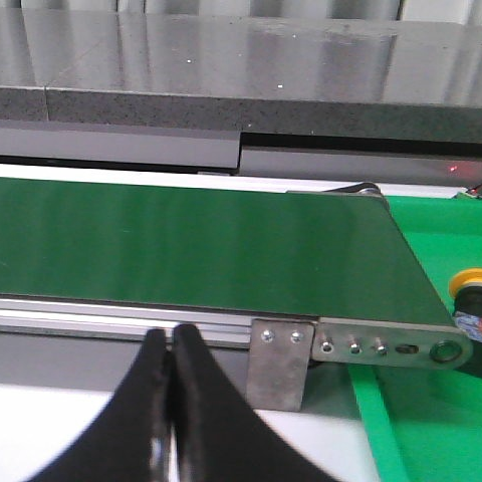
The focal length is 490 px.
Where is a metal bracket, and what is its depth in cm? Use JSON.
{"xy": [279, 343], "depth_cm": 27.9}
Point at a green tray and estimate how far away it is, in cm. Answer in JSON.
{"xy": [427, 419], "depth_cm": 29.9}
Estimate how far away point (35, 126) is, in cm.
58.2
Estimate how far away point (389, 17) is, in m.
1.036
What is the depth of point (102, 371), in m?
0.332
